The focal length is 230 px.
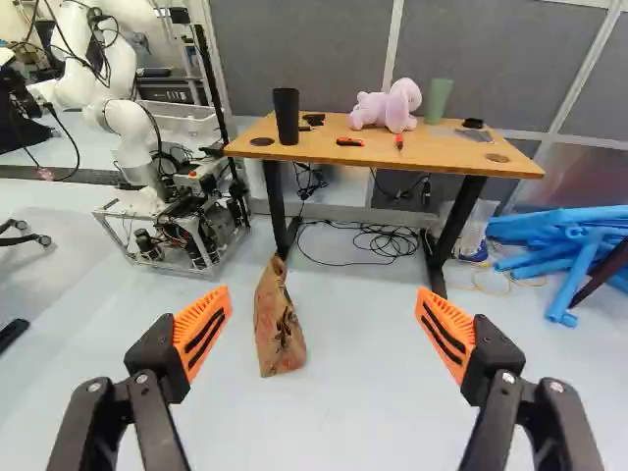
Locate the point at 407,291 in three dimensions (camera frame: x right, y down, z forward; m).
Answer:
(0.446, 0.245, 1.236)

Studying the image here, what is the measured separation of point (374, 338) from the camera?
1.041m

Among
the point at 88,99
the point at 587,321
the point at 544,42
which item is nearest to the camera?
the point at 88,99

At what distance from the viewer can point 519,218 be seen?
134.7cm

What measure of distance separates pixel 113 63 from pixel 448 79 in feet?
4.271

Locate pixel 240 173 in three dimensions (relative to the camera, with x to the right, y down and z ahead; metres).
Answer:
(-0.486, -0.427, 1.375)

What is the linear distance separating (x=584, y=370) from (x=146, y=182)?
1.986 m

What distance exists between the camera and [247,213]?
60.39 inches

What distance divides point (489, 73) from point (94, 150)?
385.6 cm

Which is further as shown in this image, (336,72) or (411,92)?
(336,72)

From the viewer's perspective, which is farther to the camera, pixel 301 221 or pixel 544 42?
pixel 301 221

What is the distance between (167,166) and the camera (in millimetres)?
1146

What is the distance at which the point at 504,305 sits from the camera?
117.9 centimetres

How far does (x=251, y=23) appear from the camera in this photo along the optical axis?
1.040 meters

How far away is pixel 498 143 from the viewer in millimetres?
901

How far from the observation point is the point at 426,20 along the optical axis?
37.87 inches

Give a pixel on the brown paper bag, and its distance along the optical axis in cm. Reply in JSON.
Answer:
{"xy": [277, 329], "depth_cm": 78.4}

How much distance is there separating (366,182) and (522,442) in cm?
134.5
